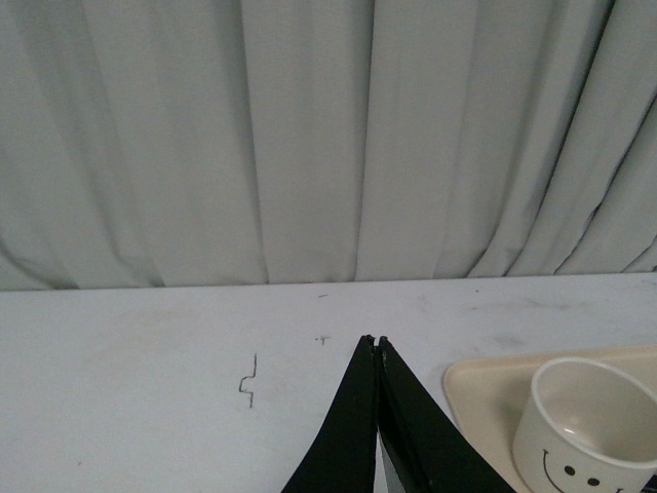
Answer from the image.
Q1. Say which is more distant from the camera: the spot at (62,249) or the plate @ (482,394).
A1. The more distant is the spot at (62,249).

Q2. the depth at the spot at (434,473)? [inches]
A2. About 2.4 inches.

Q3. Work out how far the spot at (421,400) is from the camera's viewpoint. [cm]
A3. Looks like 7.6 centimetres.

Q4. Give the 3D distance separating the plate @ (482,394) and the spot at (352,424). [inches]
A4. Best guess: 15.4 inches.

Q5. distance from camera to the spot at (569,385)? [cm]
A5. Its depth is about 34.1 centimetres.

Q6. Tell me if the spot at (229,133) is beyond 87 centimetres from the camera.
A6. No

